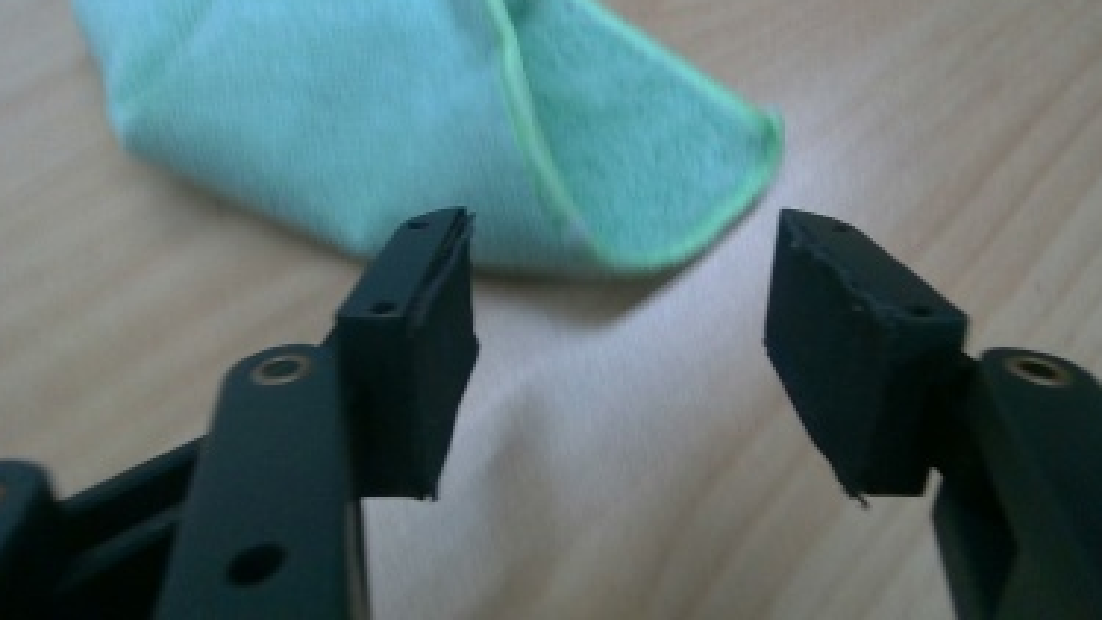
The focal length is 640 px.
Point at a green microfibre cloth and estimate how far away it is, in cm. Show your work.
Position in the image: (368, 69)
Edges: (107, 95), (733, 95)
Size in the image = 733 - 107 = 626 px
Real size ≈ 16.5 cm
Distance from the camera = focal length · real size / size in the image = 640 · 16.5 / 626 = 16.9 cm
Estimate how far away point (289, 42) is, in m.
0.159
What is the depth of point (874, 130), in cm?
17.8
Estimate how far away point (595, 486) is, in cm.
13.8
